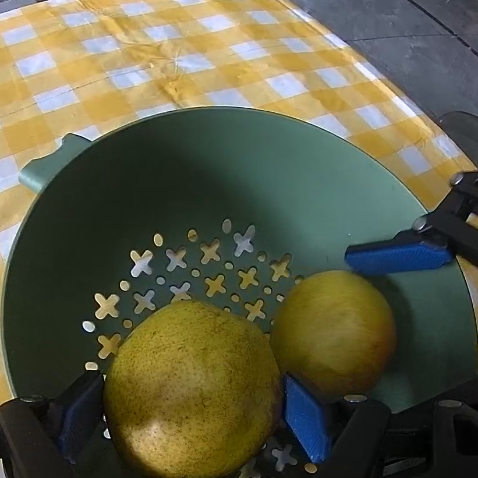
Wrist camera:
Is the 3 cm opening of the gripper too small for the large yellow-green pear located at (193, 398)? yes
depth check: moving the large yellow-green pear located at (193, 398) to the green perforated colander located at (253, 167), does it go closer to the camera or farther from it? farther
